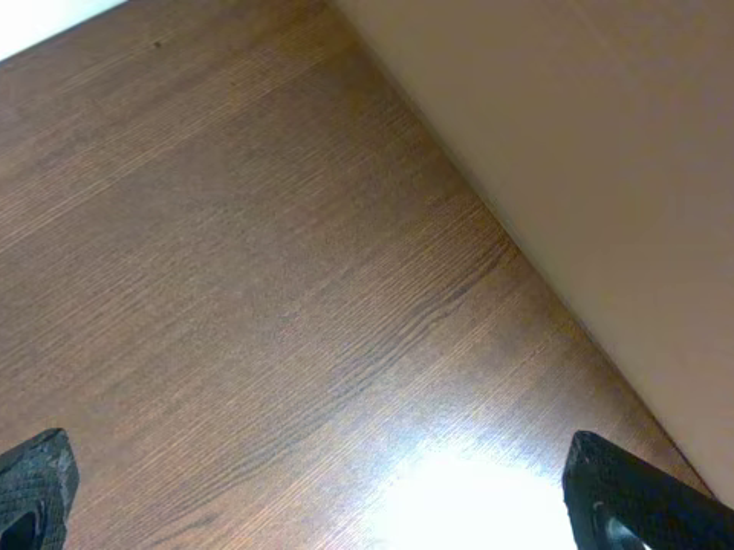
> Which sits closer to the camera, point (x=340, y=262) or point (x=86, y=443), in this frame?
point (x=86, y=443)
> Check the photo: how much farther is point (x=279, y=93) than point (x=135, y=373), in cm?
approximately 9.0 cm
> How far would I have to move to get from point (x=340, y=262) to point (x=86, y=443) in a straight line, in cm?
approximately 25.7 cm
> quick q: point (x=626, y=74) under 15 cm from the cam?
no
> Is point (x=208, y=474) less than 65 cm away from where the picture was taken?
yes
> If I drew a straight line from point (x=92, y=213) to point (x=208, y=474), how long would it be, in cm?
approximately 23.9 cm
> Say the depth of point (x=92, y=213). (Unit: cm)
approximately 40.3 cm
